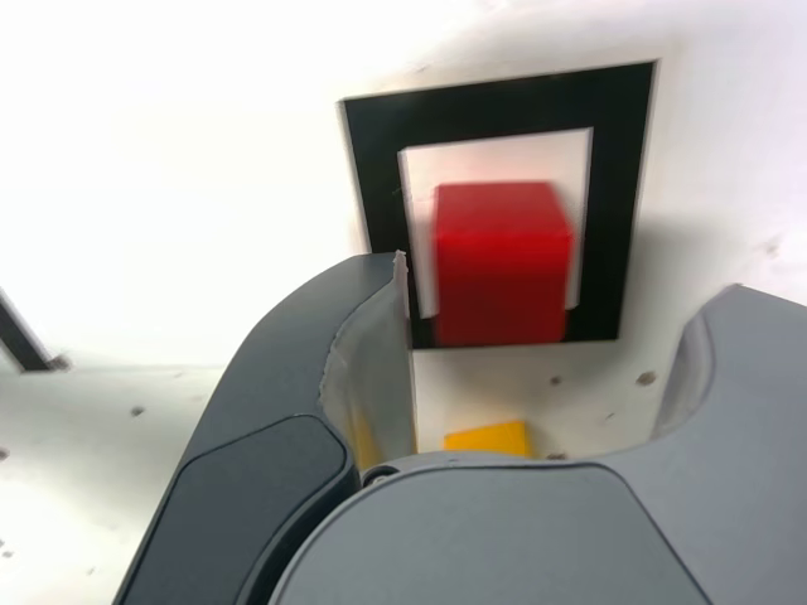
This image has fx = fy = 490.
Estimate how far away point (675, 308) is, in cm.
19.2
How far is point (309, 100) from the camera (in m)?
0.160
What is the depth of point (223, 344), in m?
0.224
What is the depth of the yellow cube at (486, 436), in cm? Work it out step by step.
Physical size ≈ 3.7 cm
Edges: (453, 433), (531, 440)
Size in pixels = √((531 − 453)² + (440 − 433)²) = 78 px
Depth = focal length × physical size / size in pixels = 490 × 3.7 / 78 = 23.2 cm
